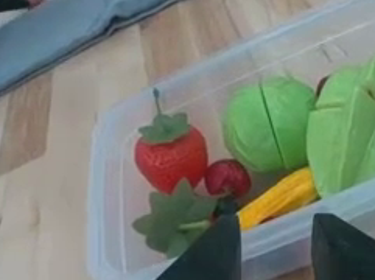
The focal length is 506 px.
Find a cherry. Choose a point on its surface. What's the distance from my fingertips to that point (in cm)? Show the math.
Where the fingertips would meet: at (277, 229), depth ≈ 10.9 cm
Cherry: at (228, 179), depth ≈ 23.5 cm
Forward = object depth - fingertip depth = 23.5 - 10.9 = 12.6 cm
Right of the fingertips ≈ -1.1 cm
Down from the fingertips ≈ -0.2 cm
Total distance = √(forward² + right² + down²) = √(12.6² + (-1.1)² + (-0.2)²) = 12.6 cm
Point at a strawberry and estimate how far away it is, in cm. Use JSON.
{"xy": [170, 154], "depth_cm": 23.5}
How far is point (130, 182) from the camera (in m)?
0.25
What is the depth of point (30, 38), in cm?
49.5
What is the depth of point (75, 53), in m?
0.46
